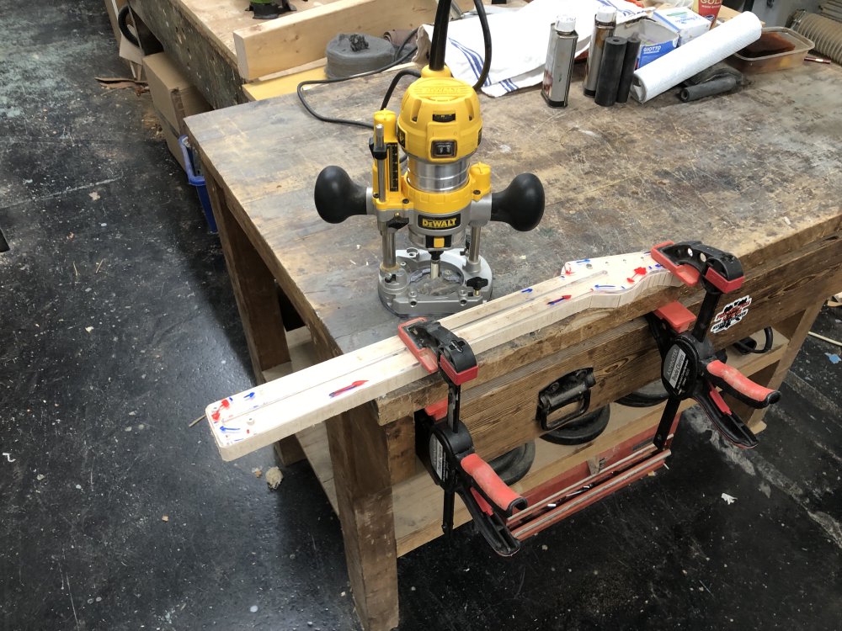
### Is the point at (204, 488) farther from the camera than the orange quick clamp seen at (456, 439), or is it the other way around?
The point at (204, 488).

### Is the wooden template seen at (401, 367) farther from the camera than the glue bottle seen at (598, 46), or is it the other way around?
The glue bottle.

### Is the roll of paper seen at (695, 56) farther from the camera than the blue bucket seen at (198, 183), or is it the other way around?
The blue bucket.

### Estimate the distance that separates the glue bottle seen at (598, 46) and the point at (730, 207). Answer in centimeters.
About 34.2 centimeters.

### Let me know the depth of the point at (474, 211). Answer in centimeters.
99.0 centimeters, roughly.

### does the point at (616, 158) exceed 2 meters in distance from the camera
Nope

